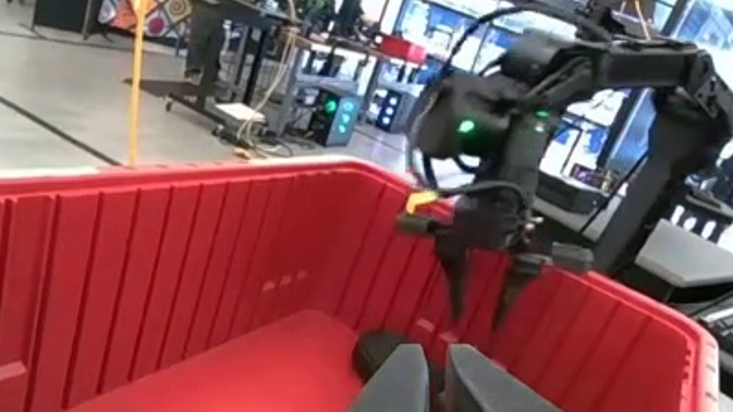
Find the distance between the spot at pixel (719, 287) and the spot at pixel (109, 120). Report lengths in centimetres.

379.9 cm

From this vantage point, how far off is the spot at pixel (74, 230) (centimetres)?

39.3 cm

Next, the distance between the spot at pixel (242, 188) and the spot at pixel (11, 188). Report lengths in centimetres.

19.5 cm

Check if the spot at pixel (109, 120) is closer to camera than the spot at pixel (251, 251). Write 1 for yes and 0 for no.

0

